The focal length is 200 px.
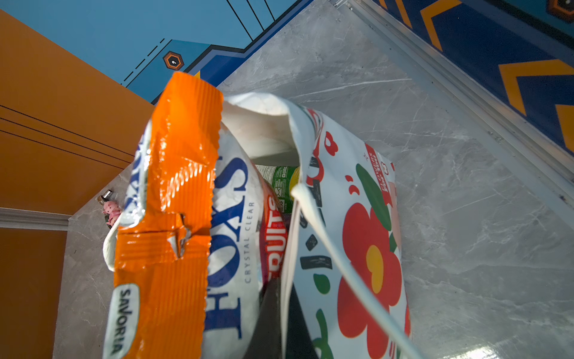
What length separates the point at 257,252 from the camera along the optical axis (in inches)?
3.45

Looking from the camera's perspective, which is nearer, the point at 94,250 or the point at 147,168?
the point at 147,168

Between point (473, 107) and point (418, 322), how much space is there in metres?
0.305

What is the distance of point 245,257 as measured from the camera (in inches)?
3.32

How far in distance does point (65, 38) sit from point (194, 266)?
0.593 metres

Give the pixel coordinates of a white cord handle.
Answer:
(346, 270)

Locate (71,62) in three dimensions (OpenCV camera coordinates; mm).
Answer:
(-453, -226, 437)

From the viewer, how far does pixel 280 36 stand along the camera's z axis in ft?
1.704

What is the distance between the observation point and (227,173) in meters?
0.088

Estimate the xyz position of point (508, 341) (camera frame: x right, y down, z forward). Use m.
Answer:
(0.247, 0.169, 0.218)

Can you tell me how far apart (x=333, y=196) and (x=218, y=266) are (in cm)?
8.8

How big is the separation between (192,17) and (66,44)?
256mm

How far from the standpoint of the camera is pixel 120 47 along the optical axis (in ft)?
1.471

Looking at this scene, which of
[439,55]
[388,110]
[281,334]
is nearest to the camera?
[281,334]

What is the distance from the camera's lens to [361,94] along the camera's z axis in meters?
0.375

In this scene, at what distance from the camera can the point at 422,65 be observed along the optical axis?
0.362 meters

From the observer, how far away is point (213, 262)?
7.8 cm

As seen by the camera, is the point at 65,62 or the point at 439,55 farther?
the point at 65,62
